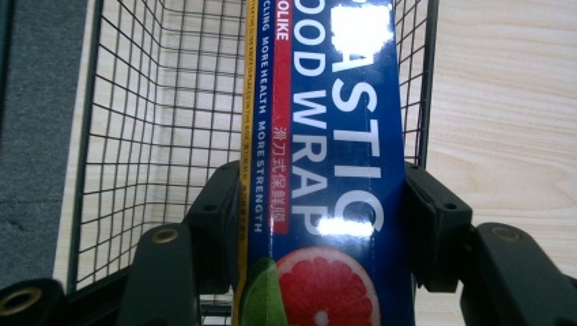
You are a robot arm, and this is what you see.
how far is the long blue plastic wrap box at (334, 169) from the point at (351, 61) in real life
Measure in cm. Answer in JSON.
=> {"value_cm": 3.5}
Camera distance of the point at (70, 215) in cm? Answer in JSON.
=> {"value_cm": 19.2}
